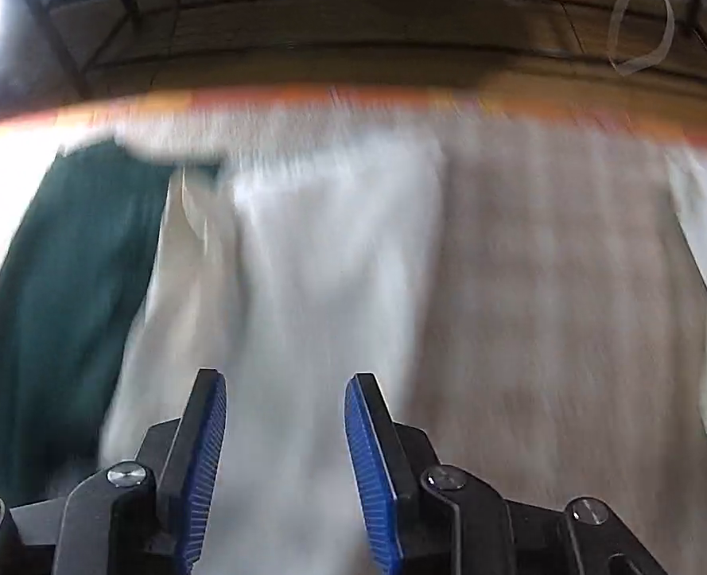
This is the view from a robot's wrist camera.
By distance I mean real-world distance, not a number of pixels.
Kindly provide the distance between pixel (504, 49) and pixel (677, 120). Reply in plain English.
I'd say 39.0 centimetres.

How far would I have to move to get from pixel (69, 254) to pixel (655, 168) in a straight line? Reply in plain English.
About 41.4 centimetres.

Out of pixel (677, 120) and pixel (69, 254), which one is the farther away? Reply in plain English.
Farther: pixel (677, 120)

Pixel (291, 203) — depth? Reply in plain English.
It's about 29.4 centimetres away.

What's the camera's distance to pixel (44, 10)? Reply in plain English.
I'd estimate 72.2 centimetres.

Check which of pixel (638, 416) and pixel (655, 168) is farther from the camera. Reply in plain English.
Probably pixel (655, 168).

